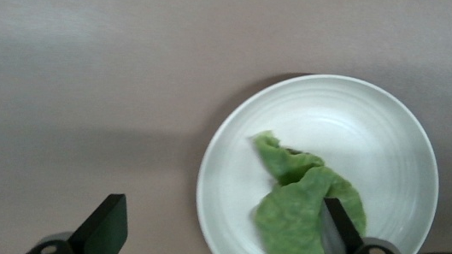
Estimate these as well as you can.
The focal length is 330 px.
(1) To place the lettuce at (298, 207) at the plate at (379, 136), which direction across the image would it travel, left or right?
Solution: Right
(2) To get to the plate at (379, 136), what vertical direction in the photo does the lettuce at (298, 207) need to move in?
Solution: Up
